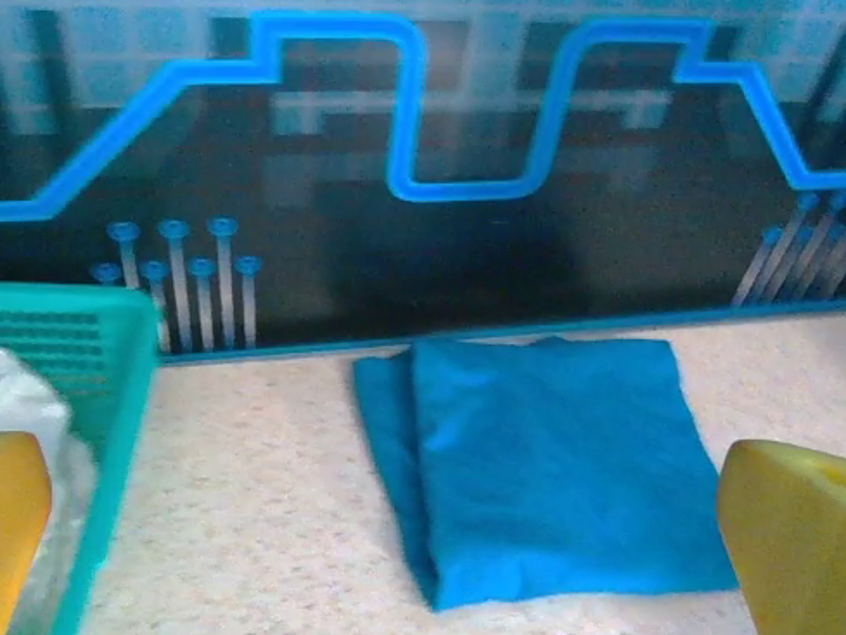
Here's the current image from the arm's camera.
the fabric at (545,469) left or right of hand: right
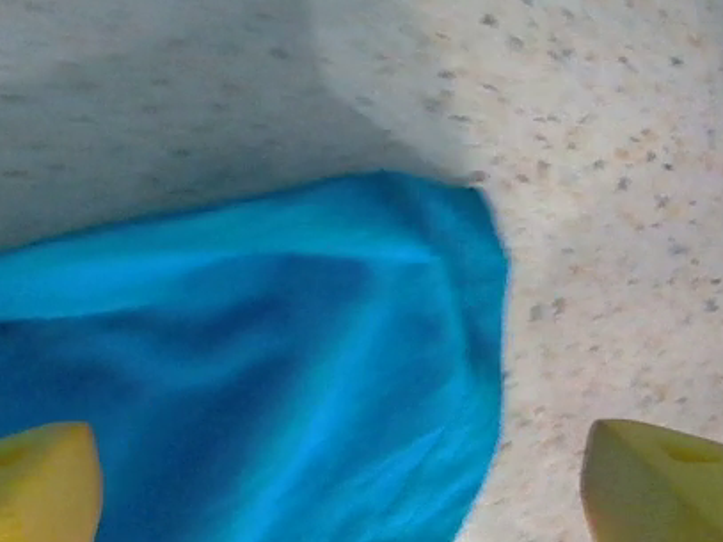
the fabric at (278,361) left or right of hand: left
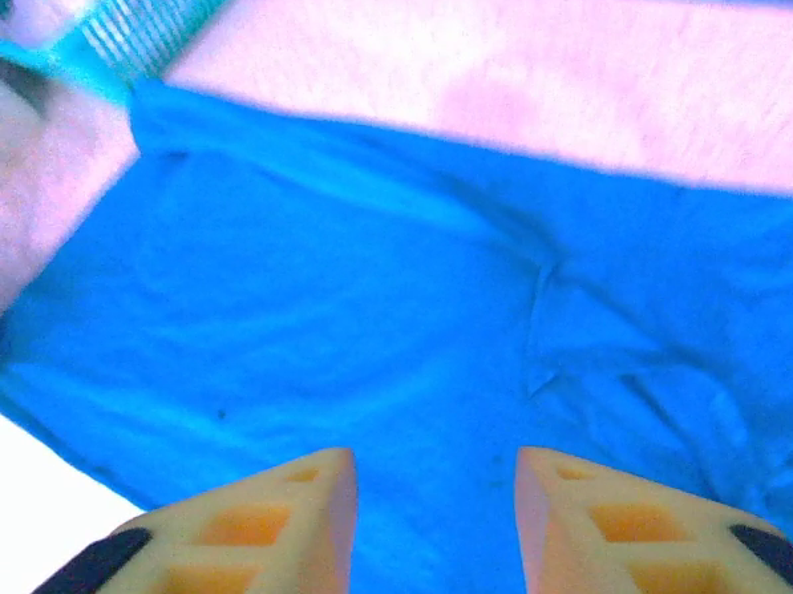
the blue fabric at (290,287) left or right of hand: left
